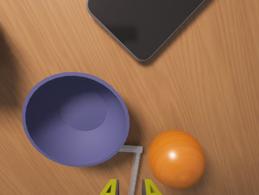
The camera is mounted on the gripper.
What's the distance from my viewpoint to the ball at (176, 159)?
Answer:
14.9 centimeters.
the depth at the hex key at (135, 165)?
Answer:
20.2 centimeters.
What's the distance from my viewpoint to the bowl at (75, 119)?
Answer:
18.2 centimeters.
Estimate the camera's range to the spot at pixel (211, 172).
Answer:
22.1 centimeters.
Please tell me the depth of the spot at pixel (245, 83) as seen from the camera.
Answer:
18.2 centimeters.
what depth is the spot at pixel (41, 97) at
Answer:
15.6 centimeters.
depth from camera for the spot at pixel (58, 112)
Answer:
17.7 centimeters.
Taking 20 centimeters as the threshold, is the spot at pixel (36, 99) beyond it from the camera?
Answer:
No.
